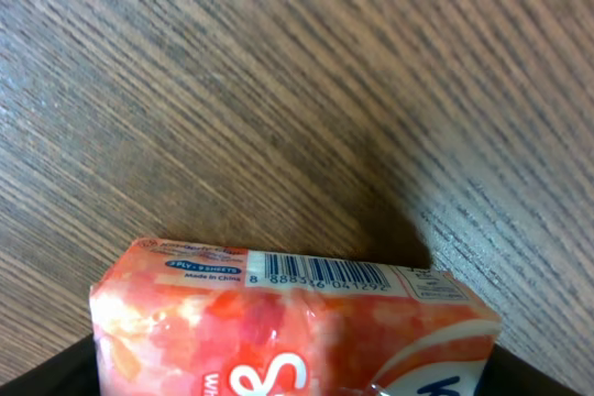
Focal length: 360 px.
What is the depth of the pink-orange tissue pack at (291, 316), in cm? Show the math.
Physical size ≈ 7.3 cm
Opposite edges: (91, 316), (498, 316)
Apparent size = 498 - 91 = 407 px
Distance from the camera = focal length * physical size / apparent size = 360 * 7.3 / 407 = 6.5 cm
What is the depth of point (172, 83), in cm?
7.3
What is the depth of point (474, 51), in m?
0.070
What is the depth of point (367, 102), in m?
0.074
